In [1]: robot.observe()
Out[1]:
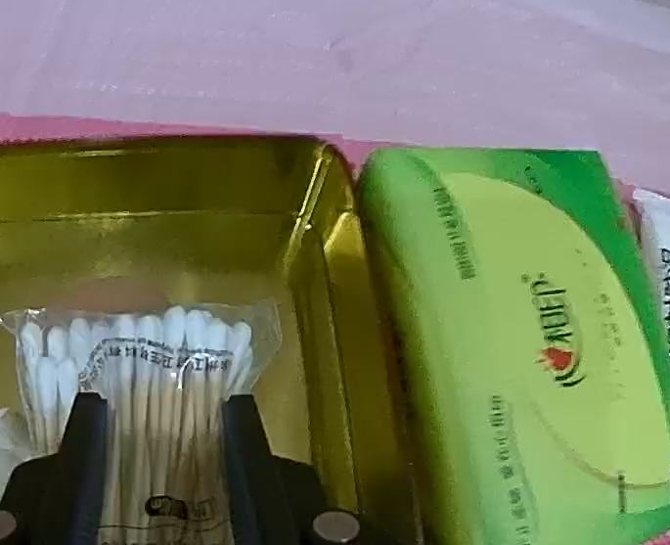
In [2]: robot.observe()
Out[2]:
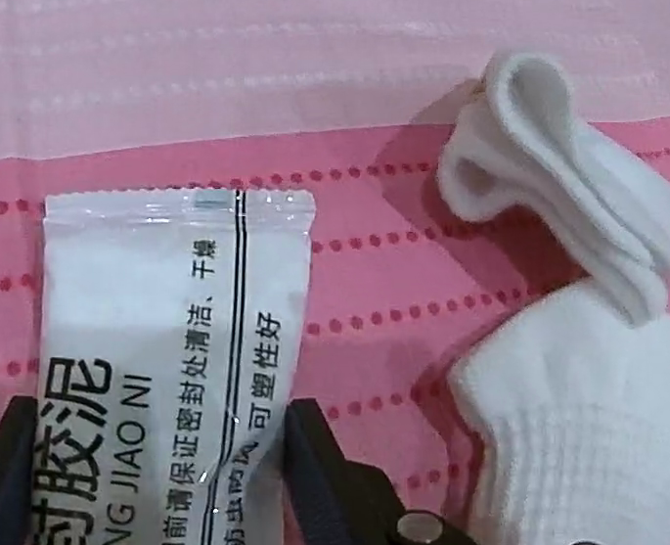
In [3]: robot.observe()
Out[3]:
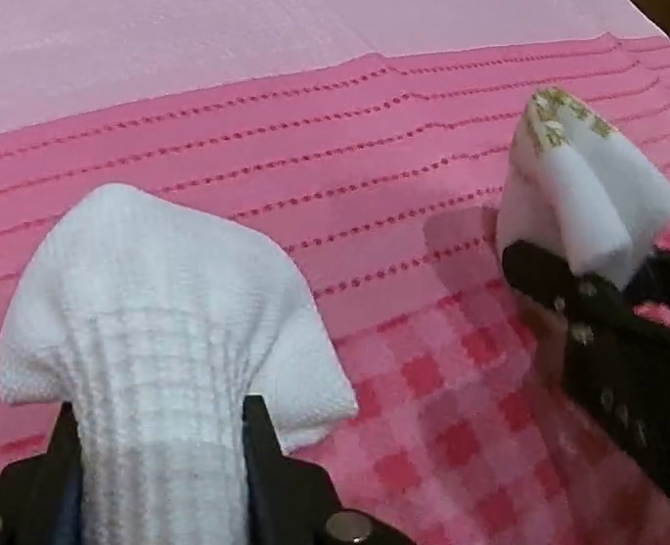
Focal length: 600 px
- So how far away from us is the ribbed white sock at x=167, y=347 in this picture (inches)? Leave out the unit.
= 4.0
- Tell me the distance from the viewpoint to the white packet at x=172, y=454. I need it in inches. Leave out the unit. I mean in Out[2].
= 4.2
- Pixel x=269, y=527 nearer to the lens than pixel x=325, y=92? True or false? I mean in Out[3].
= true
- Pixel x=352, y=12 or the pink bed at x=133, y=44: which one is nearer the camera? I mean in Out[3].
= pink bed at x=133, y=44
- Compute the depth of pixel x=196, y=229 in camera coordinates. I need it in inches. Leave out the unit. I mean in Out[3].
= 4.8
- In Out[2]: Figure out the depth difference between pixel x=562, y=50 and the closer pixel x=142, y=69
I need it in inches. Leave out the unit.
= 2.2
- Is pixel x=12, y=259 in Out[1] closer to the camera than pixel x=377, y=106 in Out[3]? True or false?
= true
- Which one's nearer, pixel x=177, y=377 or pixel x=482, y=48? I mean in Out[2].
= pixel x=177, y=377
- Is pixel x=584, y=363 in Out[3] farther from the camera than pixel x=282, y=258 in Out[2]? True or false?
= true
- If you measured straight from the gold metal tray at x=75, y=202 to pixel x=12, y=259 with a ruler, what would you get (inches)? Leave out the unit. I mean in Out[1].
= 1.3
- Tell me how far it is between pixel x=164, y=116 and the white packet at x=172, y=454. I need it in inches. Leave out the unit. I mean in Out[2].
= 3.6
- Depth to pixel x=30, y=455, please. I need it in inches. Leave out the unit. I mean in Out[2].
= 3.8
